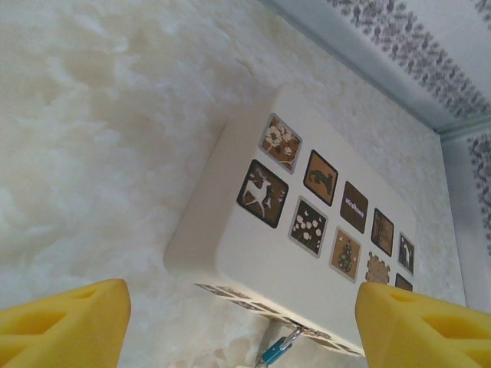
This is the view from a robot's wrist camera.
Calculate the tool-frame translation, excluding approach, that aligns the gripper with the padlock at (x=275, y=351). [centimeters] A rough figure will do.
right 3, down 18
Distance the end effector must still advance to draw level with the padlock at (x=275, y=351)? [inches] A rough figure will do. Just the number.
4
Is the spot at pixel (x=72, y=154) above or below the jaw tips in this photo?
above
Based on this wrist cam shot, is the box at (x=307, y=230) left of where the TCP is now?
no
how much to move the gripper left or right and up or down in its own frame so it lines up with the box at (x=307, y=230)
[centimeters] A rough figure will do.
right 5, down 6
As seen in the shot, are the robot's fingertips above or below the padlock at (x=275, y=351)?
above
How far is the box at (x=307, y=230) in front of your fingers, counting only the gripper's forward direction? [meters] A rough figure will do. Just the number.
0.13
